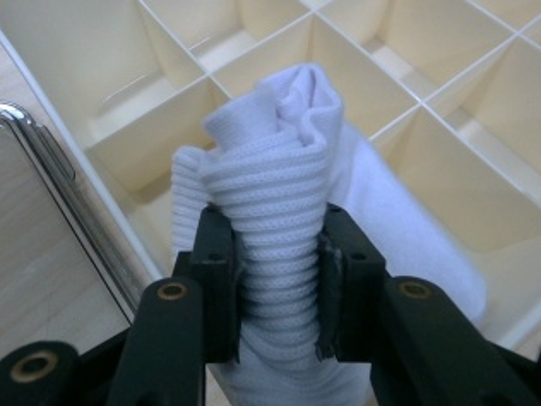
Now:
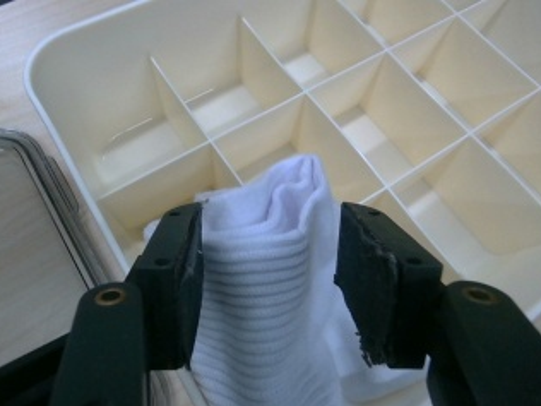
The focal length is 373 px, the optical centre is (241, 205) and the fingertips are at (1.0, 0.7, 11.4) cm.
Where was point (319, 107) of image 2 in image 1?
[331, 25]
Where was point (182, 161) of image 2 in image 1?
[179, 99]
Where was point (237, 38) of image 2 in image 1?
out of view
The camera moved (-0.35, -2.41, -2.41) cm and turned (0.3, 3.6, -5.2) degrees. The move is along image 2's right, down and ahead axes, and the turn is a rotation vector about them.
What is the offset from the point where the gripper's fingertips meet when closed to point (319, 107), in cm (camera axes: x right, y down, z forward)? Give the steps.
In image 1: (331, 25)
Lens distortion: small
With the camera's turn undone = (331, 25) rotated by (-0.3, -3.6, 5.2) degrees = (322, 38)
Disparity in y = 38 - 107 = -69 px
Pixels from centre = 38 - 205 = -167 px
Depth = (focal length * move down - pixels from centre * move ahead) / disparity = (373 * (-2.41) - (-167) * (-2.41)) / (-69) = (-898.93 - 402.47) / (-69) = -1301.4 / (-69) = 18.9 cm
Right of the camera = (x - centre x) * depth / focal length = (319 - 241) * 18.9 / 373 = 4.0 cm
Down from the camera = (y - centre y) * depth / focal length = (107 - 205) * 18.9 / 373 = -5.0 cm
From the fingertips = (right, down, depth) - fingertips = (4.0, -5.0, 18.9) - (1.0, 0.7, 11.4) = (3.0, -5.7, 7.5) cm
Is that point where the fingertips would close? no
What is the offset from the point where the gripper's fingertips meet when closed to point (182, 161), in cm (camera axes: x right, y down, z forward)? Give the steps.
In image 1: (179, 99)
Lens distortion: small
With the camera's turn undone = (179, 99) rotated by (-0.3, -3.6, 5.2) degrees = (165, 94)
Disparity in y = 94 - 161 = -67 px
Pixels from centre = 94 - 205 = -111 px
Depth = (focal length * move down - pixels from centre * move ahead) / disparity = (373 * (-2.41) - (-111) * (-2.41)) / (-67) = (-898.93 - 267.51) / (-67) = -1166.44 / (-67) = 17.4 cm
Right of the camera = (x - centre x) * depth / focal length = (182 - 241) * 17.4 / 373 = -2.8 cm
Down from the camera = (y - centre y) * depth / focal length = (161 - 205) * 17.4 / 373 = -2.1 cm
From the fingertips = (right, down, depth) - fingertips = (-2.8, -2.1, 17.4) - (1.0, 0.7, 11.4) = (-3.8, -2.8, 6.0) cm
Is that point where the fingertips would close? no
